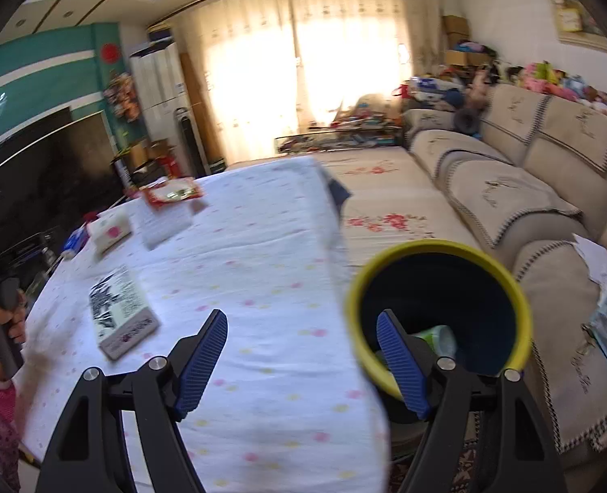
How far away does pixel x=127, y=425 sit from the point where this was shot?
About 130 millimetres.
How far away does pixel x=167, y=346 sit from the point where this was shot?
About 198 millimetres.
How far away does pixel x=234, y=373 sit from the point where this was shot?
About 174 millimetres.
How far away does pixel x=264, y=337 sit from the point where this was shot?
About 198 millimetres.
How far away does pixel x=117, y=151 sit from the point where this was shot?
About 1634 millimetres.
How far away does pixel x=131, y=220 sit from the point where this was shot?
About 447 millimetres.
